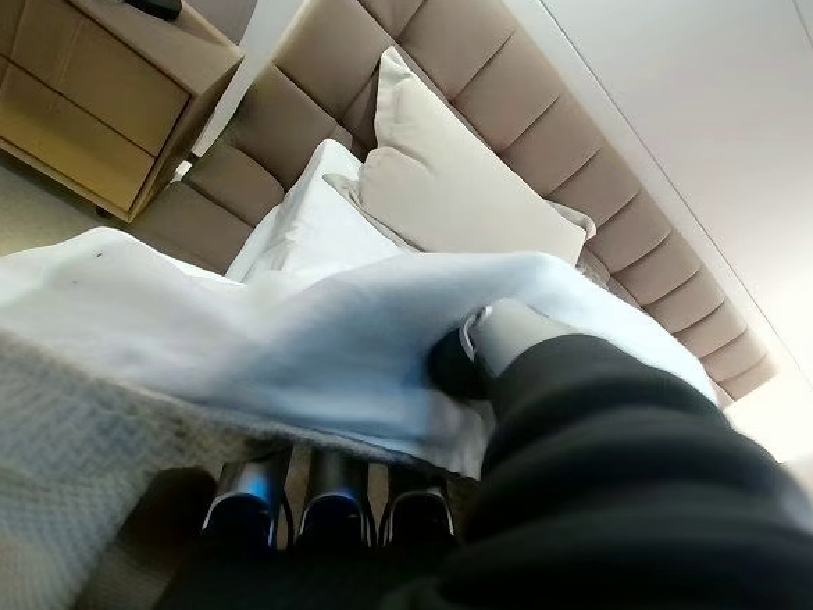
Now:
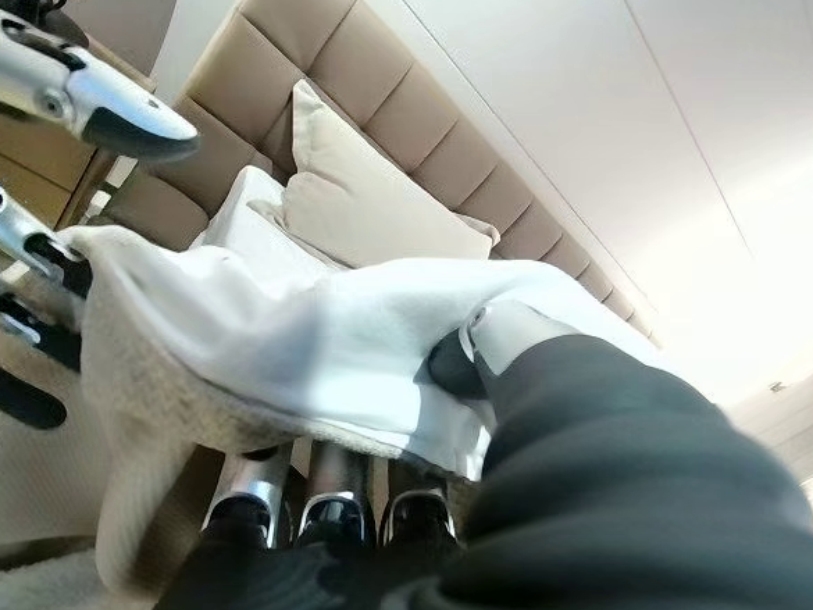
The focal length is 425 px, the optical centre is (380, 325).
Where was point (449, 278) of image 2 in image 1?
moved
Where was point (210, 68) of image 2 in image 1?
[298, 34]
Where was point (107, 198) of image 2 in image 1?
[188, 166]
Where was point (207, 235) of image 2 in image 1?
[281, 209]
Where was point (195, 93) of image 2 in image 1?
[280, 60]
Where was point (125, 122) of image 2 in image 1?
moved
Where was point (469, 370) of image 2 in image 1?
on the gripper
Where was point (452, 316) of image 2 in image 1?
moved
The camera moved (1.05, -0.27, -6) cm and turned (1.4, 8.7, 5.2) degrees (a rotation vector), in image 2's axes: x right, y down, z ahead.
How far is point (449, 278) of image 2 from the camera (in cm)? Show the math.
Same point in image 1: it moved, so can't triangulate
Depth ≈ 9.6 cm
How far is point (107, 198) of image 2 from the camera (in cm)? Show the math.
Same point in image 1: (188, 166)
Lens distortion: small
Without the rotation = (188, 166) rotated by (-1.4, -8.7, -5.2) degrees = (91, 187)
Parallax in x = 91 - 107 = -16 px
Pixels from centre = 91 - 380 = -289 px
Depth = (focal length · move right - pixels from centre · move ahead) / parallax = (425 · 1.05 - (-289) · (-6)) / (-16) = (446.25 - 1734) / (-16) = -1287.75 / (-16) = 80.5 cm
